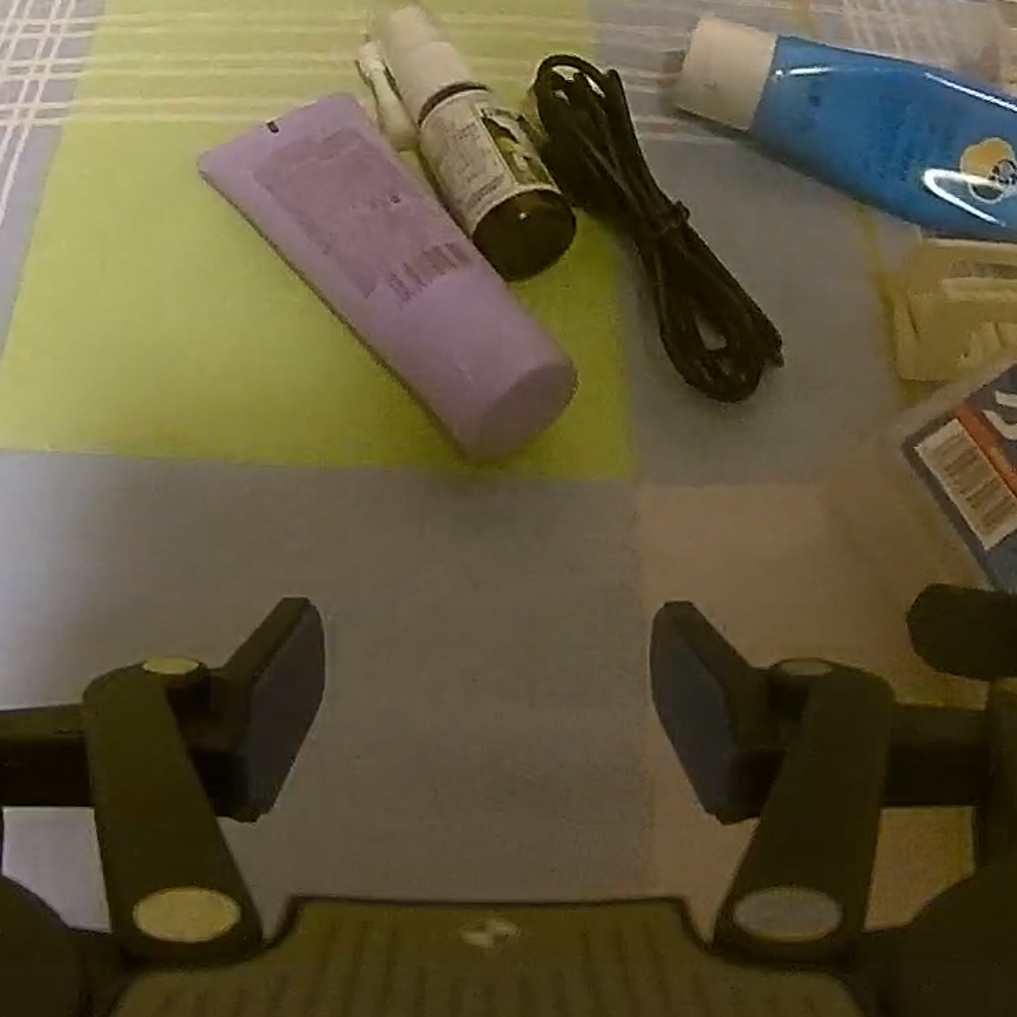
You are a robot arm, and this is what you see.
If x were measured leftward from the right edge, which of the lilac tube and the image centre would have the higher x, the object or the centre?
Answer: The object.
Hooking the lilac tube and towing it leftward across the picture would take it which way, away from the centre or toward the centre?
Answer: Away from the centre.
